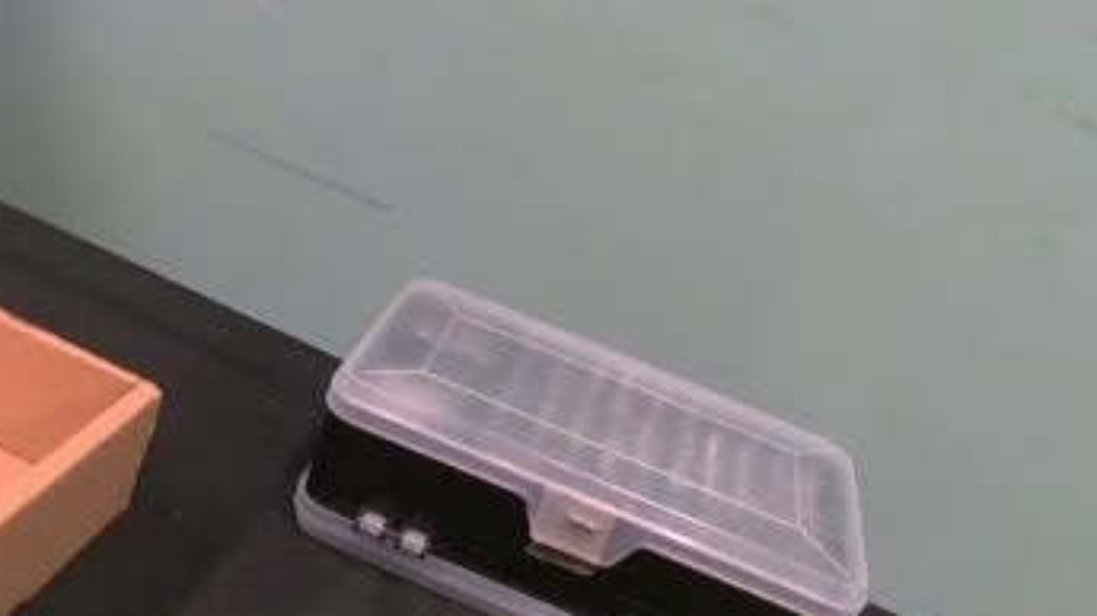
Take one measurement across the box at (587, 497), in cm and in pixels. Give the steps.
Real size ~ 14.9 cm
Endpoints: (328, 389), (858, 610)
Size in the image = sqrt((858 - 328)**2 + (610 - 389)**2) = 574 px
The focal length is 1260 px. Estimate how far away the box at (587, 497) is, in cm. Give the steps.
Distance from the camera = focal length * real size / size in the image = 1260 * 14.9 / 574 = 32.7 cm
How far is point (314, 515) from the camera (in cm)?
35.3
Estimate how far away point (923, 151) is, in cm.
60.7
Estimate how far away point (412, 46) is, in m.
0.677
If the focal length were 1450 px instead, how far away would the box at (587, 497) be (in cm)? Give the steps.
Distance from the camera = focal length * real size / size in the image = 1450 * 14.9 / 574 = 37.6 cm
